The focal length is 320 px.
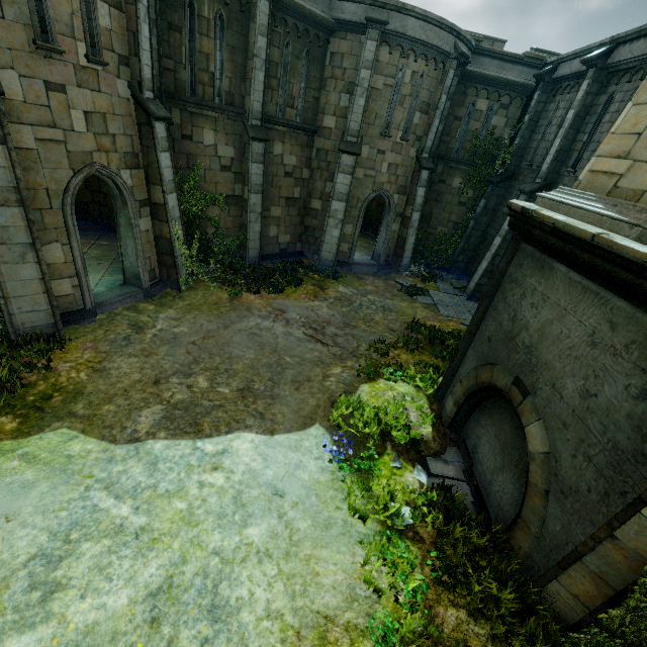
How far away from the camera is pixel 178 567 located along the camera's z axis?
4320mm

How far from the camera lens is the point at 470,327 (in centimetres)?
736

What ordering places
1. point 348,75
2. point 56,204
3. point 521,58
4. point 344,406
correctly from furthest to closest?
point 521,58 → point 348,75 → point 56,204 → point 344,406

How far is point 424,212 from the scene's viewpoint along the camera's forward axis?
18125 millimetres

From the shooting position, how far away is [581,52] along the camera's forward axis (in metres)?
12.7

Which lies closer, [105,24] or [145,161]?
[105,24]

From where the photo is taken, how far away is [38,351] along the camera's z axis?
758cm

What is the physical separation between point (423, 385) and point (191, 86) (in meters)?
12.2

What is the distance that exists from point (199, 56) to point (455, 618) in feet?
50.2

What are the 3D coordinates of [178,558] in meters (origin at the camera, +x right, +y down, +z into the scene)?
(-1.98, 3.20, 4.41)

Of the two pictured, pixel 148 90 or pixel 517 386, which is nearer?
pixel 517 386

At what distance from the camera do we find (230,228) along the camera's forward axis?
45.4 feet

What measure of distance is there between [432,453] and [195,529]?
5.01 m

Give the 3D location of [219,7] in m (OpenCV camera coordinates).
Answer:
(-3.30, -10.05, 10.29)

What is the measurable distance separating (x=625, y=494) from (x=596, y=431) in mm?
724

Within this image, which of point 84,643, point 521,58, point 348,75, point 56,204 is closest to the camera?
point 84,643

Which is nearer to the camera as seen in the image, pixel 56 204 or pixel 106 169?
pixel 56 204

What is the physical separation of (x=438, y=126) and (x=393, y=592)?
17.5 meters

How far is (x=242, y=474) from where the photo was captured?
5711mm

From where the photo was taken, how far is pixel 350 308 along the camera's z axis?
12805 millimetres

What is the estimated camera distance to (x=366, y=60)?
42.2ft

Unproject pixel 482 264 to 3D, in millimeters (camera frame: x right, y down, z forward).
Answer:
(7683, -2854, 15609)

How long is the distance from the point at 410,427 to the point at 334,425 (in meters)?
1.86
